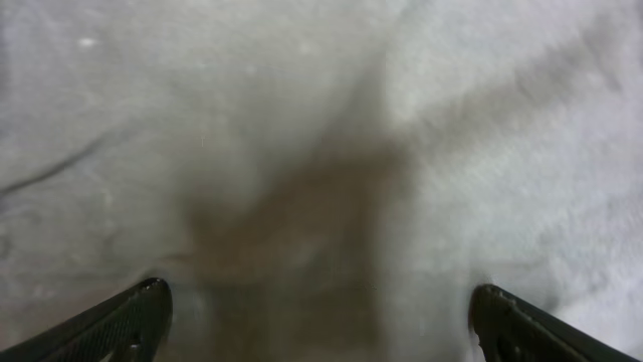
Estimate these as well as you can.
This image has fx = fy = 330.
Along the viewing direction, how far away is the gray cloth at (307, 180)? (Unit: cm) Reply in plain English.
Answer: It's roughly 9.8 cm from the lens.
